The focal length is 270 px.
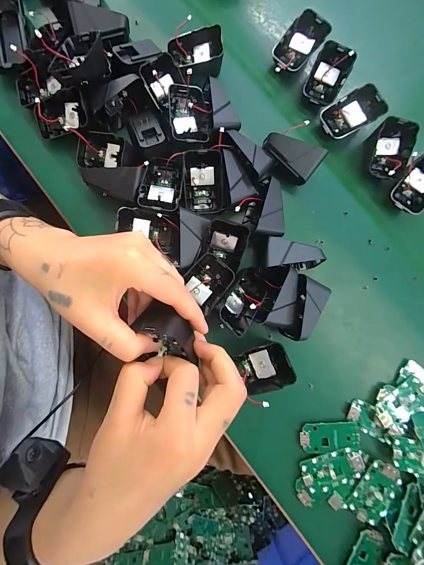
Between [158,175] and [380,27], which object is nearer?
[158,175]

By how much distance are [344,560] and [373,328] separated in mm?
241

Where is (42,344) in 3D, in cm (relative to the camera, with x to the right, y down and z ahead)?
(-22.7, 7.7, 35.7)

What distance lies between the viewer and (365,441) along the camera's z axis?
34.4 centimetres

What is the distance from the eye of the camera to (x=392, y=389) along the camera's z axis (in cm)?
34.2

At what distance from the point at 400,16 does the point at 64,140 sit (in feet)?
2.01

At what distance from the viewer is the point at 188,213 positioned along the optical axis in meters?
0.28

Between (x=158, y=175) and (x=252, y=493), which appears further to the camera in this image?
(x=252, y=493)

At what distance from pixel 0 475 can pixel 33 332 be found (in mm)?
152

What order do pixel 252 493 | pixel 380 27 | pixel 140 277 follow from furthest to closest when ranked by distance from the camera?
1. pixel 252 493
2. pixel 380 27
3. pixel 140 277

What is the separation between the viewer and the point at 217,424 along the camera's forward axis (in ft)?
0.63

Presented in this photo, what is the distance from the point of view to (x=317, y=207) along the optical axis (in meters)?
0.34

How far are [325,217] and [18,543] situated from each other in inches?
16.19

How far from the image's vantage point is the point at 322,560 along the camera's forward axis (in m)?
0.34

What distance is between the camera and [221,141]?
282 mm

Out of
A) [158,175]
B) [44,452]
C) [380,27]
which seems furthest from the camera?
[380,27]

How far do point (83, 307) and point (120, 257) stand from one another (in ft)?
0.15

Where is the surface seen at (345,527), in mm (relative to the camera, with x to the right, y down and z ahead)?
(136, 249, 340)

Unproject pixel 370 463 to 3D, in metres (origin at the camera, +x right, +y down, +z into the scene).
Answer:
(0.166, 0.186, 0.338)

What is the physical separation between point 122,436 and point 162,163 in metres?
0.27

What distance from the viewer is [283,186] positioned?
328 millimetres

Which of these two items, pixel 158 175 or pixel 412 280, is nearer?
pixel 158 175

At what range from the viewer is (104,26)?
267mm
